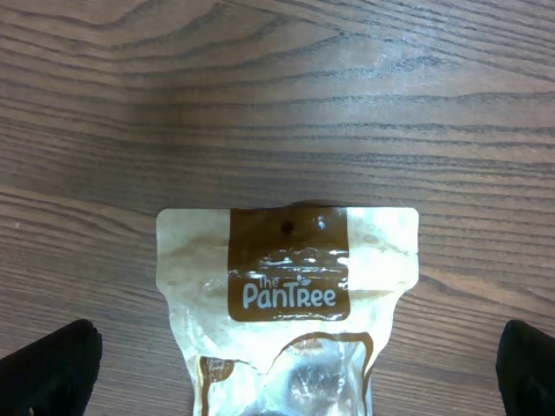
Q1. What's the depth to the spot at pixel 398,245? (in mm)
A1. About 221 mm.

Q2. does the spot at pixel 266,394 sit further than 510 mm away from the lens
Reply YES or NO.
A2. NO.

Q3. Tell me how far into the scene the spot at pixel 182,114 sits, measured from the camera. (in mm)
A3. That's 211 mm.

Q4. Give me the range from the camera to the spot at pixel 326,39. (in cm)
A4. It's roughly 19.7 cm from the lens.

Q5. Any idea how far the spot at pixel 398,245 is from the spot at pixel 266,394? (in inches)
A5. It's about 5.3 in.

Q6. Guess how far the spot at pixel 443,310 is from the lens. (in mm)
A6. About 243 mm.

